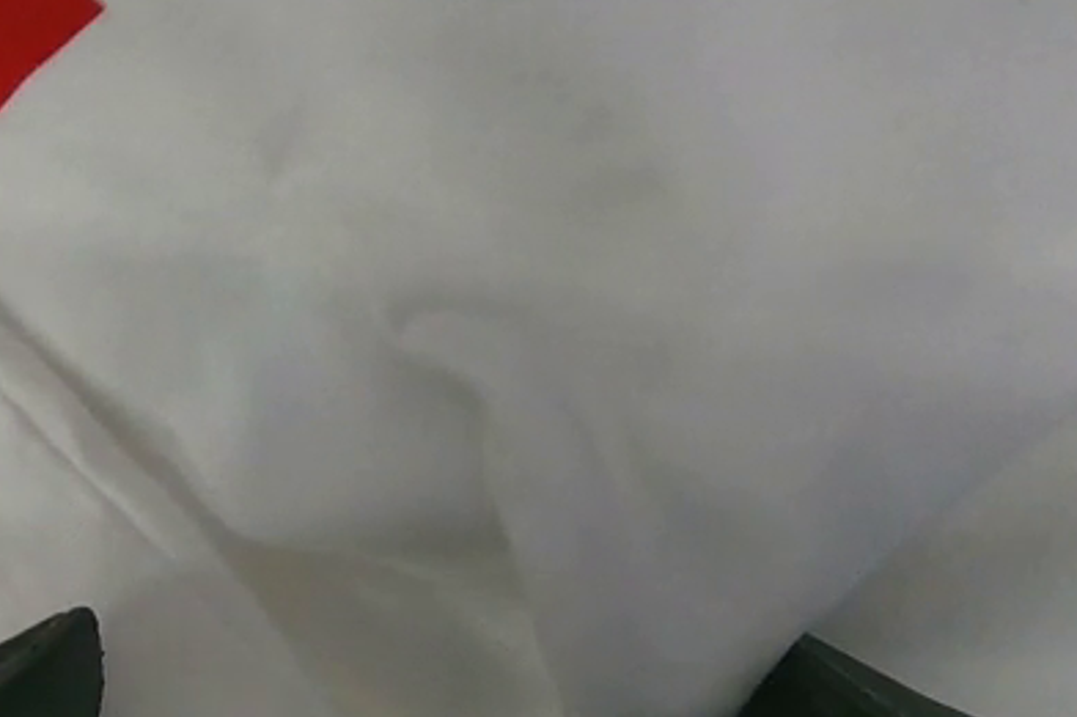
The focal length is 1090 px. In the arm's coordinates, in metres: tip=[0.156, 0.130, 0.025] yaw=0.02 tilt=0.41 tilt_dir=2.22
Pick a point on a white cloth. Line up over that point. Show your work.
White cloth: pixel (548, 273)
Spot straight below the gripper: (431, 584)
Gap right in the image ~ 0.014 m
Gap up in the image ~ 0.048 m
Image right, in the arm's axes = (cos(yaw), sin(yaw)) = (cos(0.02), sin(0.02)) = (1.000, 0.020)
Image up, in the arm's axes = (-sin(yaw), cos(yaw)) = (-0.020, 1.000)
Move = gap right * image right + gap up * image up = 0.014 * (1.000, 0.020) + 0.048 * (-0.020, 1.000) = (0.013, 0.048) m
New position = tip + move = (0.156, 0.130) + (0.013, 0.048) = (0.169, 0.178) m
Distance to move = sqrt(0.013**2 + 0.048**2) = 0.050 m
Lined up already (within 0.02 m)? 0.050 >= 0.02, so no
